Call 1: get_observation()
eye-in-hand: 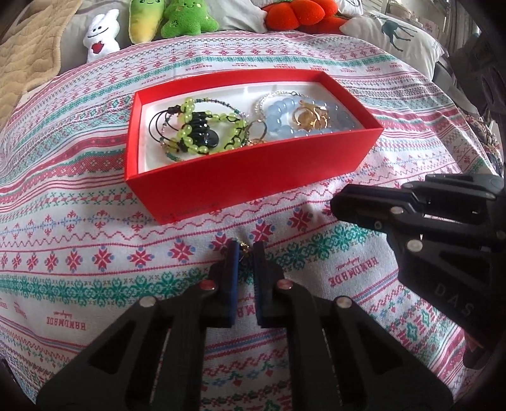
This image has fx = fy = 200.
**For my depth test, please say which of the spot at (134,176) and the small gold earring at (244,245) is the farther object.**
small gold earring at (244,245)

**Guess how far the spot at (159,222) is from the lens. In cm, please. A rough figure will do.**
12

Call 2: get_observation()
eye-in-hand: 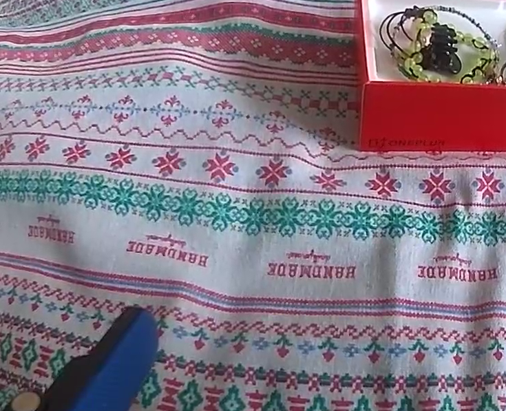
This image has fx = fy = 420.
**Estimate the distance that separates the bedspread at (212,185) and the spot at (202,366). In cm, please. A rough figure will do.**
9

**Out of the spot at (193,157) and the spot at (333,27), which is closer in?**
spot at (193,157)

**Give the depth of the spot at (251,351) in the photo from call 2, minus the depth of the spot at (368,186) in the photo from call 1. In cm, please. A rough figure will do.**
7

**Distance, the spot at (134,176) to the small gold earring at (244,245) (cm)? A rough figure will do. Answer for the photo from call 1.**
8

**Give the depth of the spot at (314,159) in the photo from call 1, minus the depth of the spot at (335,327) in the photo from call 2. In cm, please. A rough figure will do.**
-5

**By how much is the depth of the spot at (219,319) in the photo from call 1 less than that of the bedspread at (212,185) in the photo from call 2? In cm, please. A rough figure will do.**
15

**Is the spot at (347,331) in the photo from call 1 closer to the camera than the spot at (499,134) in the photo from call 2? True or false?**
True.

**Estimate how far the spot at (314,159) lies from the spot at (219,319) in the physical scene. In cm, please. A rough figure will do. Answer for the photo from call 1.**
11

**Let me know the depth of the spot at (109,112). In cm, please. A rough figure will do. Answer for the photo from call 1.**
18

